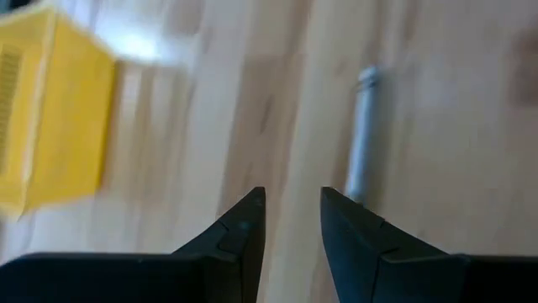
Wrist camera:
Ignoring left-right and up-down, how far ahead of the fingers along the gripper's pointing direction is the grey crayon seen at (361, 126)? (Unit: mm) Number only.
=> 40
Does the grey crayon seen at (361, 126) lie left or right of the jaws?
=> right
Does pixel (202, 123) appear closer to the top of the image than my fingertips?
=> yes
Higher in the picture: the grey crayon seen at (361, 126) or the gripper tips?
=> the grey crayon seen at (361, 126)
